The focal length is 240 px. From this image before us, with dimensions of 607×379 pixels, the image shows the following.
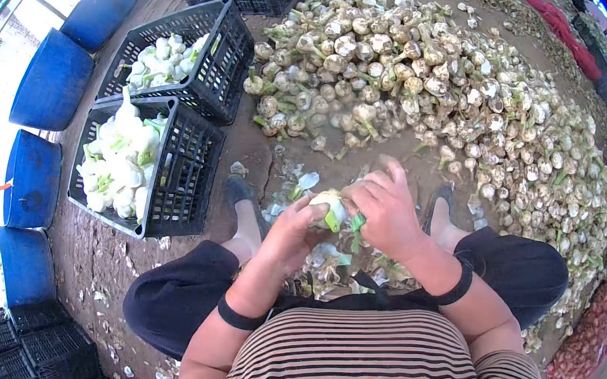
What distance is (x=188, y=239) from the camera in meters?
0.599

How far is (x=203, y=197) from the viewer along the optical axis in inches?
23.15

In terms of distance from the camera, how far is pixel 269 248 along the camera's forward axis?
292mm

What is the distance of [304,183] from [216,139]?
10.90 inches

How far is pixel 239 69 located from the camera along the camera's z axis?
61.0 cm

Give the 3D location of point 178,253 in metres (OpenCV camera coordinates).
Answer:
(-0.361, 0.179, 0.603)

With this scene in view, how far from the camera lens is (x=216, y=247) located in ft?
1.501

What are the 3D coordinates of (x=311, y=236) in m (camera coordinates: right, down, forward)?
(0.011, 0.067, 0.335)

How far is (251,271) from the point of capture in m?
0.285

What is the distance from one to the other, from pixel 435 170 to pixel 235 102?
634 millimetres

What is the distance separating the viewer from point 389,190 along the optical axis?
0.873 feet

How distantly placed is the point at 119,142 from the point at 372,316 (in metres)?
0.567

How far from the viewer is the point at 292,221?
29.4 cm

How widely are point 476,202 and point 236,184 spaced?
75.8cm

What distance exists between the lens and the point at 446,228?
1.767 feet

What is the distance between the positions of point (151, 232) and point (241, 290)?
0.872ft

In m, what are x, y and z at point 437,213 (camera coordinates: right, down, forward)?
(0.377, 0.061, 0.591)
